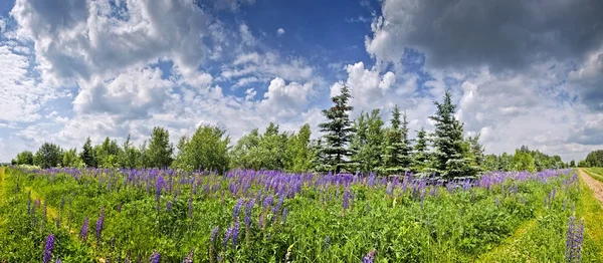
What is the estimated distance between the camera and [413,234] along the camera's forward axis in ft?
17.7

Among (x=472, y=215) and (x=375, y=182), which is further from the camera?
(x=375, y=182)

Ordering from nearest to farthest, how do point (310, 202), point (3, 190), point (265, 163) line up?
point (310, 202) < point (3, 190) < point (265, 163)

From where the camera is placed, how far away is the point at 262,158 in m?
29.9

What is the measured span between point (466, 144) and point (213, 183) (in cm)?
1301

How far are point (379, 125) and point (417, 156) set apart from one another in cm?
327

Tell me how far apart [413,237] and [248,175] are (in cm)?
887

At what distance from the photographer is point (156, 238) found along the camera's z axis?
538cm

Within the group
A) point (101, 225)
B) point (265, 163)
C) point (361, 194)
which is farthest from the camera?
point (265, 163)

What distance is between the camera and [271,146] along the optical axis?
112 ft

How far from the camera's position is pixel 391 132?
2095 centimetres

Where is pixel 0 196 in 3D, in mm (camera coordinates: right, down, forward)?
(-12140, 2614, 12703)

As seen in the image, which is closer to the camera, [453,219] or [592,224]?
[453,219]

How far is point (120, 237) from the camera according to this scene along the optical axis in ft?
18.1

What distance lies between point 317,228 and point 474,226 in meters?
3.82

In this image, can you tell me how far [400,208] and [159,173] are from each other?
33.5 ft

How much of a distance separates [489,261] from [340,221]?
2.63 metres

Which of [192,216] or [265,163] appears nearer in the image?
[192,216]

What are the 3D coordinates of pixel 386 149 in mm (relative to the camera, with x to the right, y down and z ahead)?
(5473, 1133, 20297)

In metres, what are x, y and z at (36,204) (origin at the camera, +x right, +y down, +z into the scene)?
(-6.54, 1.80, 7.77)

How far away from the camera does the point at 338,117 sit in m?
22.1

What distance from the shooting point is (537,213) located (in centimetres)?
934

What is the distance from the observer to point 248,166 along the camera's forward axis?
3238 cm
